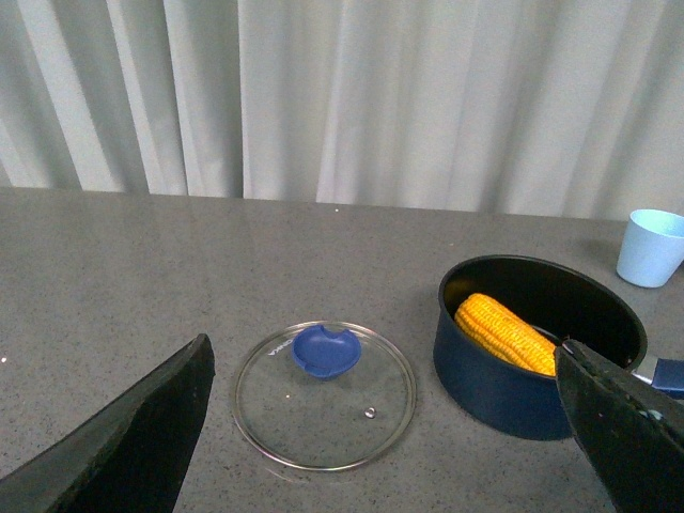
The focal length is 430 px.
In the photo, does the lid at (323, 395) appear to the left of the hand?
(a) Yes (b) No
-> (a)
